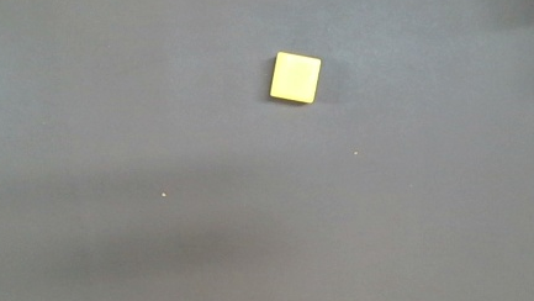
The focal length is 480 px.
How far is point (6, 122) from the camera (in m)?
0.588
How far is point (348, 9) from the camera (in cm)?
56.8
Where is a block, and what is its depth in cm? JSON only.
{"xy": [295, 77], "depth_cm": 53.7}
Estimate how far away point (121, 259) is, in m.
0.616
